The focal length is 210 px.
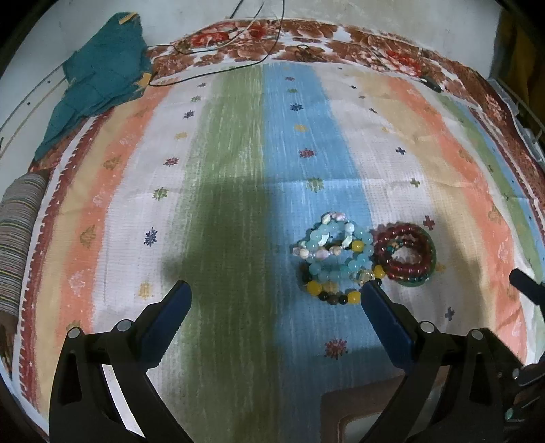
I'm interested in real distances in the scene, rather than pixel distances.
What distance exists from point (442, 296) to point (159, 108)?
1.827ft

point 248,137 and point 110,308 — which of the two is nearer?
point 110,308

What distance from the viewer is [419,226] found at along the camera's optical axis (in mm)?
196

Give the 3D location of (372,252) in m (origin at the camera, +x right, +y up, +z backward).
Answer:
(0.097, -0.027, -0.194)

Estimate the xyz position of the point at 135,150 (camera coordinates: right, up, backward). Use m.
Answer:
(-0.235, 0.126, -0.276)

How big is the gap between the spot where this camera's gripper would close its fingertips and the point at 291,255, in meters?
0.072

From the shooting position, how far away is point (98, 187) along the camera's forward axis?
0.243 m

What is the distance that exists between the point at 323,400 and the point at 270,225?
0.182m

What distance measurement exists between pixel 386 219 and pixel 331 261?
0.277ft

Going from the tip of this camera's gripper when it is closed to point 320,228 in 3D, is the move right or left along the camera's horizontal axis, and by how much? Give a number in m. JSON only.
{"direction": "right", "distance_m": 0.046}

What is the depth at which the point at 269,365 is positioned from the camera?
0.494 ft

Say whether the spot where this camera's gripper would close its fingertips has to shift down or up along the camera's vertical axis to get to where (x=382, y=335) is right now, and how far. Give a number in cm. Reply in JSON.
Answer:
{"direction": "down", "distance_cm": 1.7}

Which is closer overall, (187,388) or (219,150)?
(187,388)

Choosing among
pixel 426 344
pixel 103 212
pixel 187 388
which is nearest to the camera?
pixel 426 344

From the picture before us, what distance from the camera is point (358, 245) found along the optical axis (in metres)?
0.200

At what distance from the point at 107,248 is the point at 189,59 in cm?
58.8

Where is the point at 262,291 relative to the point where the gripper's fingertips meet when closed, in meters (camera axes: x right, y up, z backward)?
(-0.013, -0.025, -0.052)

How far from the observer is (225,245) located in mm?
203

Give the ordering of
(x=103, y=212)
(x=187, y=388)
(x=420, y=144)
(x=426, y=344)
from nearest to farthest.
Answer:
(x=426, y=344) → (x=187, y=388) → (x=103, y=212) → (x=420, y=144)

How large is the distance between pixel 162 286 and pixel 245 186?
0.144 meters

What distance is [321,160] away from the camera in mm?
255

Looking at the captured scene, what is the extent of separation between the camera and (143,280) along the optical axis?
182 mm

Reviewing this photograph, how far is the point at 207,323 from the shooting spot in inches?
6.54

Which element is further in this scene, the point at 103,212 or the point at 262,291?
the point at 103,212

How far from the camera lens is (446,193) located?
22.7 centimetres

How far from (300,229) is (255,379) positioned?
0.151 meters

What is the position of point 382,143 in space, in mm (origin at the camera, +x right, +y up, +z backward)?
(160, 123, -269)
